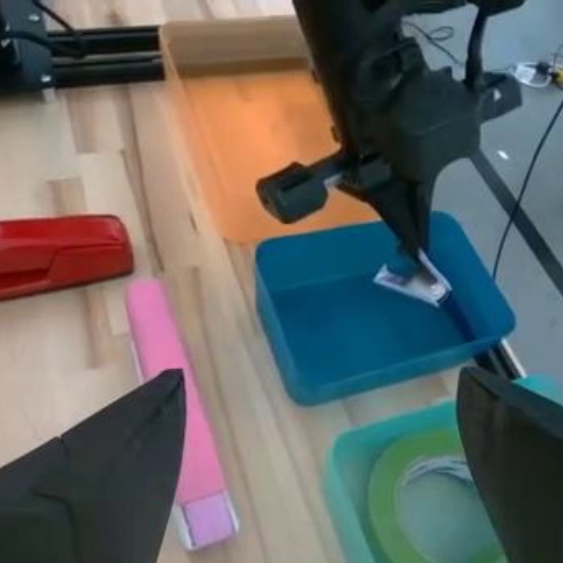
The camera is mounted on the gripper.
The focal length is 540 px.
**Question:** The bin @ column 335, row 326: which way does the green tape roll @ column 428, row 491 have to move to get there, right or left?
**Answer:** left

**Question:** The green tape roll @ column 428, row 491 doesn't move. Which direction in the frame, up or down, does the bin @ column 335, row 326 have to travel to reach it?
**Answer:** down

